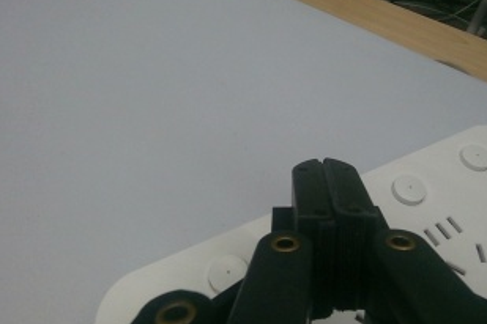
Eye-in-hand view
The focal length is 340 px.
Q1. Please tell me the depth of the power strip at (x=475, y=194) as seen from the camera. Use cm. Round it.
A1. 15cm

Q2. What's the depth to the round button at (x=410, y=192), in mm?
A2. 146mm

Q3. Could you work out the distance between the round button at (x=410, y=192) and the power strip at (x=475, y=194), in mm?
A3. 30mm

